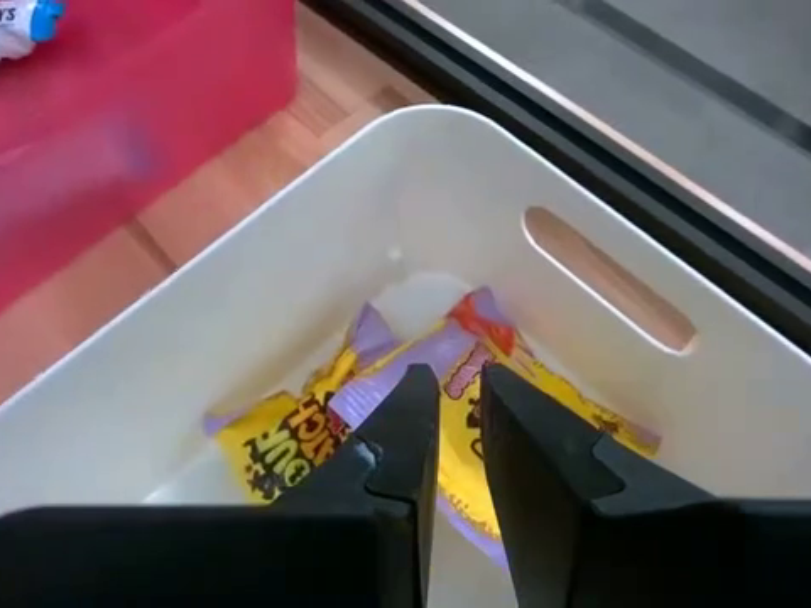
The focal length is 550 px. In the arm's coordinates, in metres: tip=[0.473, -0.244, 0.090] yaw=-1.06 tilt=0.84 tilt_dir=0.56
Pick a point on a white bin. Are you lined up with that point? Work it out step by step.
White bin: at (392, 228)
Going straight down, the gripper lands at: (464, 452)
Error right in the picture ~ -0.022 m
Error up in the picture ~ 0.072 m
Picture right, in the arm's axes = (cos(yaw), sin(yaw)) = (cos(-1.06), sin(-1.06)) = (0.489, -0.872)
Picture up, in the arm's axes = (-sin(yaw), cos(yaw)) = (0.872, 0.489)
Move = error right * picture right + error up * picture up = -0.022 * (0.489, -0.872) + 0.072 * (0.872, 0.489) = (0.052, 0.054) m
Target = tip + move = (0.473, -0.244) + (0.052, 0.054) = (0.525, -0.190) m
Length of the move = sqrt(0.052**2 + 0.054**2) = 0.075 m
Lined up (within 0.02 m)? 0.075 >= 0.02, so no
